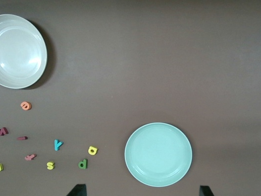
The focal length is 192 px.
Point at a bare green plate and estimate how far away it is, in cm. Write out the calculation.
Position in the image: (158, 154)
Endpoints: (124, 154), (192, 154)
Size in pixels = 192 - 124 = 68 px
Physical size ≈ 20.1 cm
Distance = focal length · physical size / size in pixels = 192 · 20.1 / 68 = 56.8 cm
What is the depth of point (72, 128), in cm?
59.1
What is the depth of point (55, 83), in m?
0.570
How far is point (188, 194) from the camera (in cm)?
60.7
